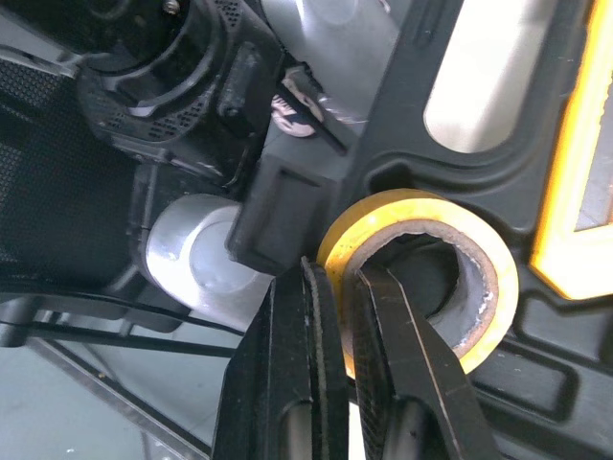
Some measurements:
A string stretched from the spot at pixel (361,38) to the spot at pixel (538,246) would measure 0.280 metres.
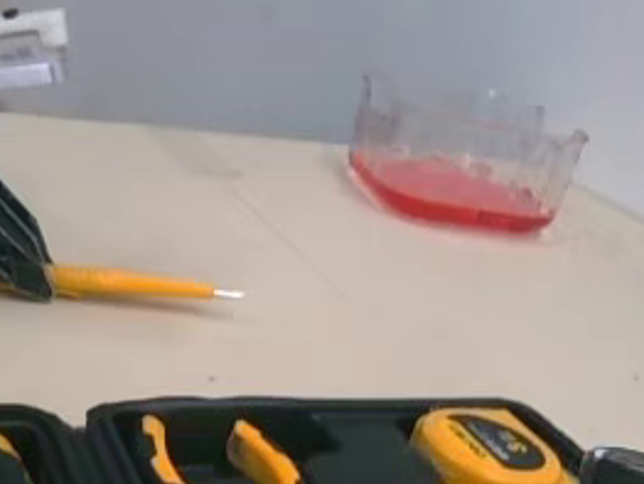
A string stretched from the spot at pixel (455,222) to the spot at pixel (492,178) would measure 0.056 metres.
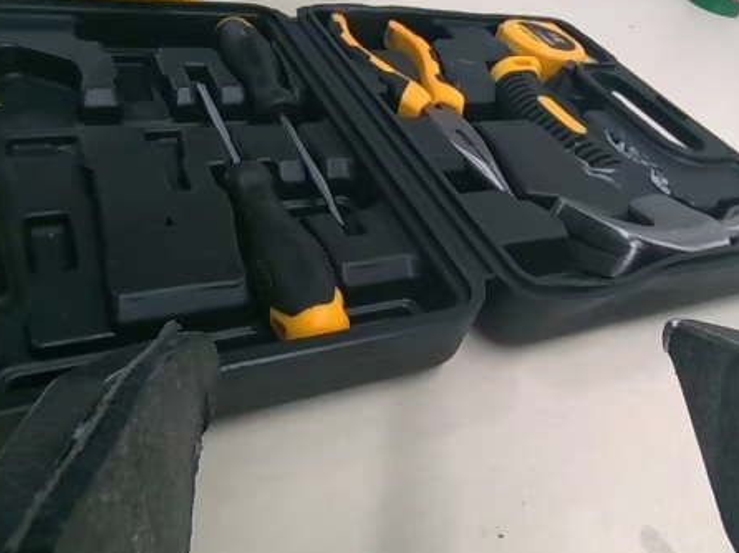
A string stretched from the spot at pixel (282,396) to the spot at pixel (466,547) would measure 0.063 metres.
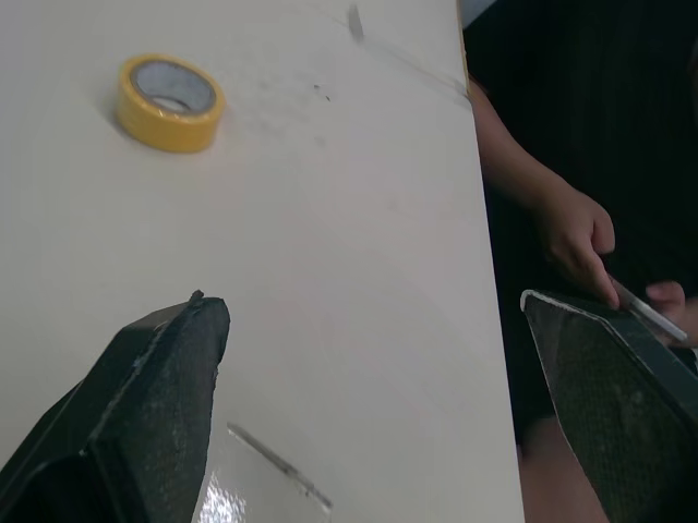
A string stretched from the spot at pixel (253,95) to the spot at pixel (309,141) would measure 0.042 metres.
